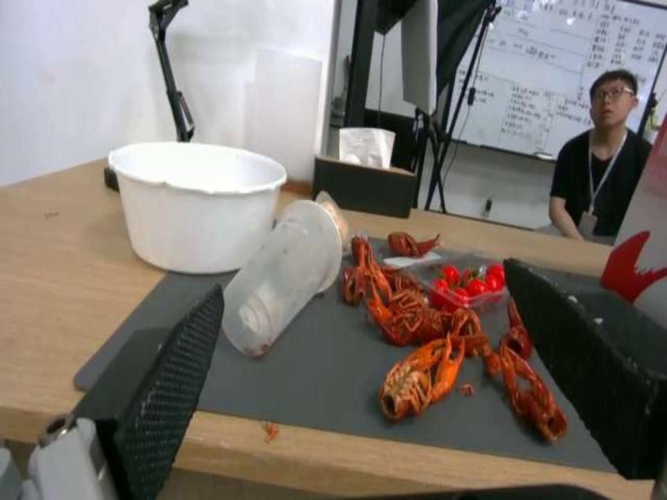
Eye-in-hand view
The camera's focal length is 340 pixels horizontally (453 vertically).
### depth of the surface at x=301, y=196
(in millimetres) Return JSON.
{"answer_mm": 797}

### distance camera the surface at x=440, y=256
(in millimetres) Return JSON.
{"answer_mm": 600}

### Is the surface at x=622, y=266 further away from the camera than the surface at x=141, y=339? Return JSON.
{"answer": true}

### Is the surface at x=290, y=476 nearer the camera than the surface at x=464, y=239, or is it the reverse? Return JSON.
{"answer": "surface at x=290, y=476"}

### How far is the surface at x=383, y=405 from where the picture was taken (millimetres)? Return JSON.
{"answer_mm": 277}

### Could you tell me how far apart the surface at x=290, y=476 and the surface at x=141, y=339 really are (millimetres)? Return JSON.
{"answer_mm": 189}

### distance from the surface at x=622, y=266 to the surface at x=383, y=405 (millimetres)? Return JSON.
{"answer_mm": 538}

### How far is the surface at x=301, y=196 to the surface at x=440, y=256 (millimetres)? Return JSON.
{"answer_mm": 347}

